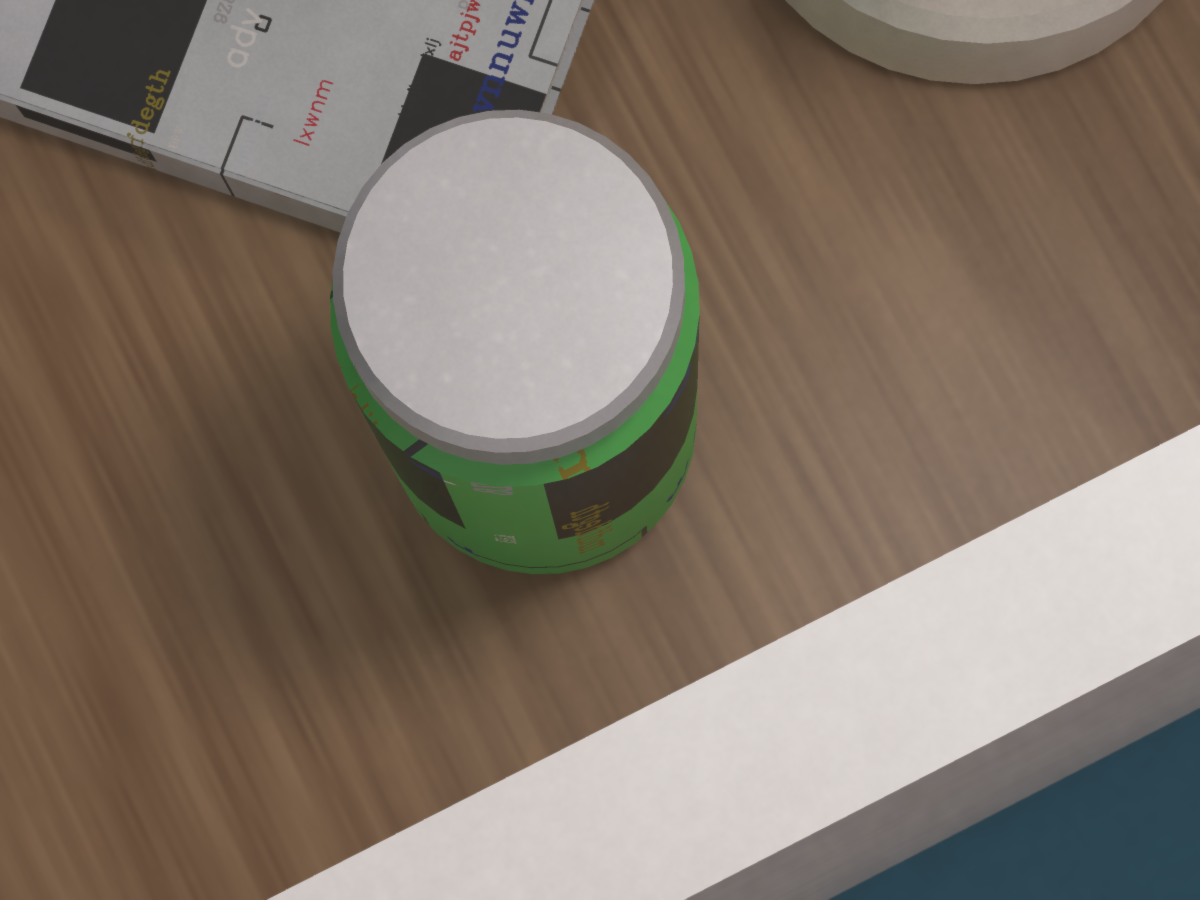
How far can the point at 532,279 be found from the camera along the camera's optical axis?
485 mm

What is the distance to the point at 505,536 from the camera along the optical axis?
55.6cm

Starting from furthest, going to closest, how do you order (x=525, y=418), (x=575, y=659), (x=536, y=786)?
(x=575, y=659), (x=525, y=418), (x=536, y=786)

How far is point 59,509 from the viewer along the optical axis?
0.61 m

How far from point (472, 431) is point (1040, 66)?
0.634ft

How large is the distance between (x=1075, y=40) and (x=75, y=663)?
0.805ft

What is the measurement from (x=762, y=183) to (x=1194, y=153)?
92 mm

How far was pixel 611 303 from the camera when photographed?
484 millimetres

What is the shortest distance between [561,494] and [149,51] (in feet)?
0.53

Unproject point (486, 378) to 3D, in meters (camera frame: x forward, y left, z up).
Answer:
(0.482, 0.019, 0.012)

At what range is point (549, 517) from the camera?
0.53m

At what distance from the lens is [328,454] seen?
61.5 cm

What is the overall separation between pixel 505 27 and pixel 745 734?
0.33 meters

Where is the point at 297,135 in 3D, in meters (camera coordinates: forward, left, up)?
(0.609, 0.063, 0.066)

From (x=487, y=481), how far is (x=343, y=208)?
4.94 inches

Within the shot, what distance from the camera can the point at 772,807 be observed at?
309 millimetres

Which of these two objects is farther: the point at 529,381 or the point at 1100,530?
the point at 529,381

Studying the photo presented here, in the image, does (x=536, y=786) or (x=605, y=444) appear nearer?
(x=536, y=786)

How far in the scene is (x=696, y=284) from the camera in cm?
50.4

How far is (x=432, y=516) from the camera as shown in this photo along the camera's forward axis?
576mm

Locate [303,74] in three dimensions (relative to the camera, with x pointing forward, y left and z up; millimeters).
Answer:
(612, 62, 79)

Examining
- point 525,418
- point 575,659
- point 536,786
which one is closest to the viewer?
point 536,786

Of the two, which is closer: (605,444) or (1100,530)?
(1100,530)
